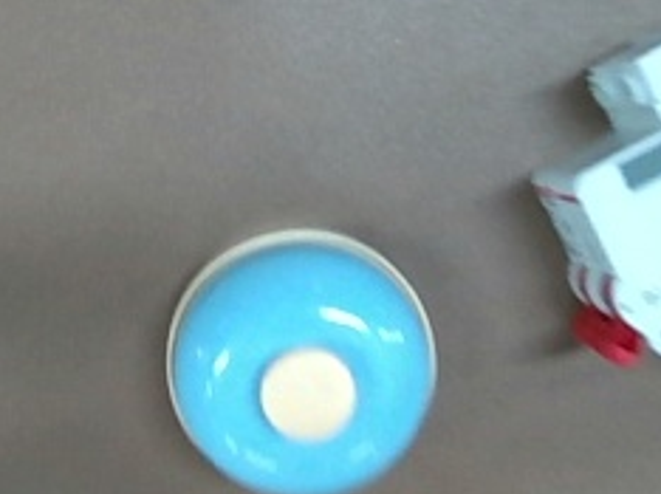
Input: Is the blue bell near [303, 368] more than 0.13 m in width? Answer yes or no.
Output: No
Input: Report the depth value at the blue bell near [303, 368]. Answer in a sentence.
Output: The blue bell near [303, 368] sits 23.2 cm from the camera.
